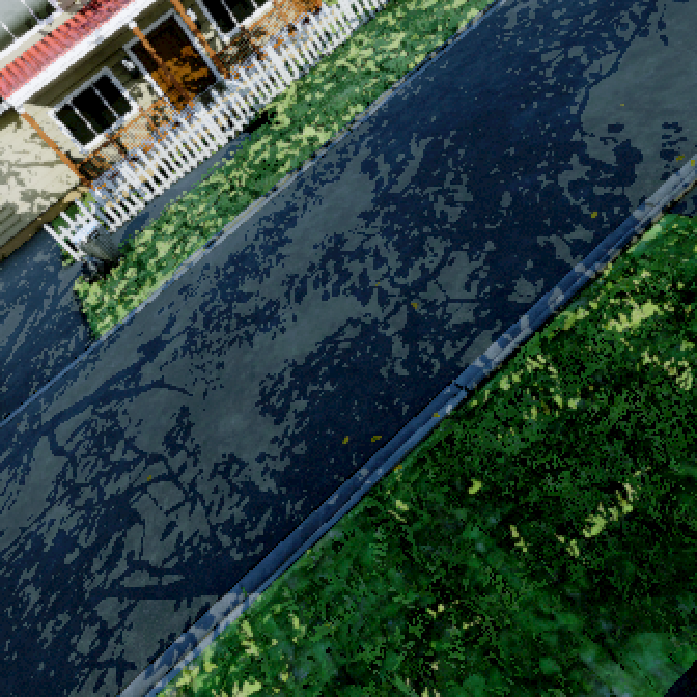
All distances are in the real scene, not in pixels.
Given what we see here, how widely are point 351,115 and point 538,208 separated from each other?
19.7 ft

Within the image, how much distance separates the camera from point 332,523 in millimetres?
6402

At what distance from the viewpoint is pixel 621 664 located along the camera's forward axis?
4.38 m

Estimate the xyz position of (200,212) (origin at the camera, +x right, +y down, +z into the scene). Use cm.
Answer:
(-306, -284, 1323)

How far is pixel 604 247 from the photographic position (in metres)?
6.93

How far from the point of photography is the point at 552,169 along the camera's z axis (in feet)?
26.9

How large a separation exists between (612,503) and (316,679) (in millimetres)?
2601

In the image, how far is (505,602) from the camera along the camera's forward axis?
498 centimetres

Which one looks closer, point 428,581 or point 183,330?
point 428,581

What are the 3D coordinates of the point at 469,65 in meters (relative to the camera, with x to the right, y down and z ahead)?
(2.16, -5.10, 11.47)

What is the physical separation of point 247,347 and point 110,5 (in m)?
11.0

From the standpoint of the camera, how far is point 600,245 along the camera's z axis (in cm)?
698

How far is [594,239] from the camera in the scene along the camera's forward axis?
708 cm

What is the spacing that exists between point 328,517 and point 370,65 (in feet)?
34.4

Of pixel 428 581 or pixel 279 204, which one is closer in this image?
pixel 428 581

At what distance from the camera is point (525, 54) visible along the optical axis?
34.8 feet

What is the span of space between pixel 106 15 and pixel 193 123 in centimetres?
331

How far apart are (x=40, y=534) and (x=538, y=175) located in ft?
25.7

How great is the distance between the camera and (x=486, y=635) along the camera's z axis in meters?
4.92

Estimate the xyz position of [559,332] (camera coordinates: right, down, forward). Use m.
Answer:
(1.99, -0.19, 6.49)

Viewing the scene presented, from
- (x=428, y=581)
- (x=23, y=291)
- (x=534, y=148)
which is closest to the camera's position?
(x=428, y=581)

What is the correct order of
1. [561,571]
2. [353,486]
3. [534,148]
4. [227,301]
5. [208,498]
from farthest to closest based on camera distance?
[227,301] → [534,148] → [208,498] → [353,486] → [561,571]
